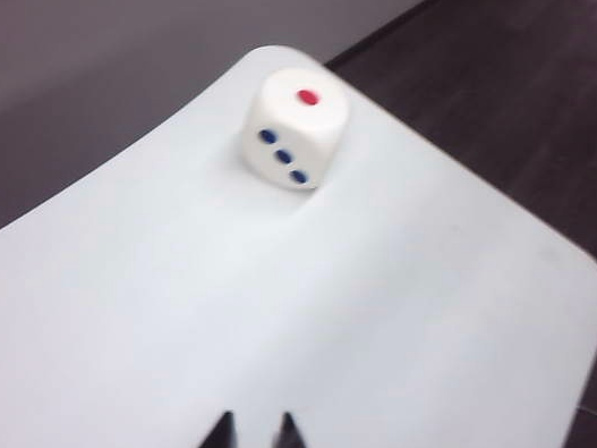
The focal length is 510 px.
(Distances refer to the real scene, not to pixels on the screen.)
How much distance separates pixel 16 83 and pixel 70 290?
1.639 feet

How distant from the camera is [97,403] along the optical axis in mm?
343

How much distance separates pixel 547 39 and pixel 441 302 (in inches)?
80.09

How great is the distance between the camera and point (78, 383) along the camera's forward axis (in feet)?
1.138

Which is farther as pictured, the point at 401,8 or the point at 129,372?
the point at 401,8

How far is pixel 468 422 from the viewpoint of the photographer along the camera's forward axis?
0.392m

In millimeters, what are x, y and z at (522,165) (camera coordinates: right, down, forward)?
(696, -183, 1592)

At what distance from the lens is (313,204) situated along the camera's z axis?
482mm

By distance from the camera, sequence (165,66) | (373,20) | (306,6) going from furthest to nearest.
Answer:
(373,20), (306,6), (165,66)

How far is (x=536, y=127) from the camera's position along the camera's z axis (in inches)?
67.66

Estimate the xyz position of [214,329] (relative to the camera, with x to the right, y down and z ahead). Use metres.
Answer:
(-0.063, 0.080, 0.390)

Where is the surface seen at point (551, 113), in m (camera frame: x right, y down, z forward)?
(0.880, -0.383, 1.788)

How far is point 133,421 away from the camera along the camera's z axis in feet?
1.121

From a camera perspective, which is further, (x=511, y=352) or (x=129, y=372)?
(x=511, y=352)

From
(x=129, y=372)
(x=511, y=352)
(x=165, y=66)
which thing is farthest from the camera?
(x=165, y=66)

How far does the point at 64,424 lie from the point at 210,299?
128 mm

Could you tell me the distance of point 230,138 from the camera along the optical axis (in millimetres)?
505

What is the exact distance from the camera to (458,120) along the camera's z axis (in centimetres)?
164.5

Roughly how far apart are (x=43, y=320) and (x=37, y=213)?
0.305ft

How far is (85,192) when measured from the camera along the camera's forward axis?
433 millimetres

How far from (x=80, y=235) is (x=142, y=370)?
0.122 metres

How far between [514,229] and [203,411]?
354 millimetres

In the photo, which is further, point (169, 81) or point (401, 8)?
point (401, 8)
